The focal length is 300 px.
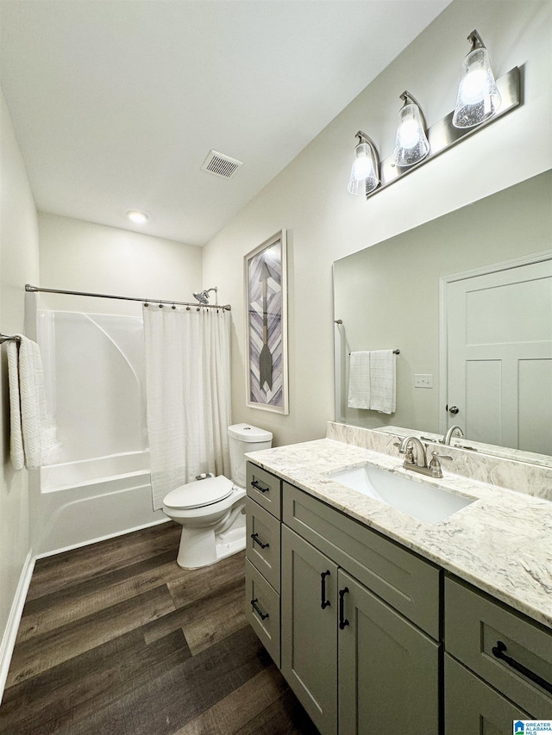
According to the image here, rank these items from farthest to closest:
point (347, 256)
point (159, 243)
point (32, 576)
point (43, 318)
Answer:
point (159, 243)
point (43, 318)
point (32, 576)
point (347, 256)

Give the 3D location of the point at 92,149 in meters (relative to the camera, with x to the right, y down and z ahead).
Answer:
(-1.11, -1.32, 1.82)

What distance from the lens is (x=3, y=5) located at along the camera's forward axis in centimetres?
110

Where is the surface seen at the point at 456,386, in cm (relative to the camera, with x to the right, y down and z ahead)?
(68, 7, 113)

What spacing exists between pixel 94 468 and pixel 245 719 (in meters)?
2.21

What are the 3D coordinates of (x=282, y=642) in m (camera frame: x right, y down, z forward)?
(0.02, 1.02, 1.11)

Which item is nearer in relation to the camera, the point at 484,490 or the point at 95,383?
the point at 484,490

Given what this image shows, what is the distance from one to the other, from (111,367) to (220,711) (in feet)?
8.31

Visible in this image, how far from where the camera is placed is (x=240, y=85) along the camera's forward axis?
142 centimetres

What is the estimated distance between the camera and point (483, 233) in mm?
1042

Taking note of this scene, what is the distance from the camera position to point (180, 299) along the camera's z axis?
318cm

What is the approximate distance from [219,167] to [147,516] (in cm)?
265

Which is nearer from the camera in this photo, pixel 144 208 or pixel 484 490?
pixel 484 490

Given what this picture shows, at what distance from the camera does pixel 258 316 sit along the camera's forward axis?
2322 mm

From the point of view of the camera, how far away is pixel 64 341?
2.62 metres

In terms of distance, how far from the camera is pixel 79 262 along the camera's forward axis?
2646mm

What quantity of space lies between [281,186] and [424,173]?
3.57 feet

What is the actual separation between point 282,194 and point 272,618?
90.8 inches

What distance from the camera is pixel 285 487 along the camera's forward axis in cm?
111

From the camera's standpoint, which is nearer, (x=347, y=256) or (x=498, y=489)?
(x=498, y=489)

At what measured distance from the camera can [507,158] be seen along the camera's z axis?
0.97 m

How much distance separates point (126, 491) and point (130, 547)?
0.40 metres

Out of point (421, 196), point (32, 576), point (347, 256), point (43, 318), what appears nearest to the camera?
point (421, 196)
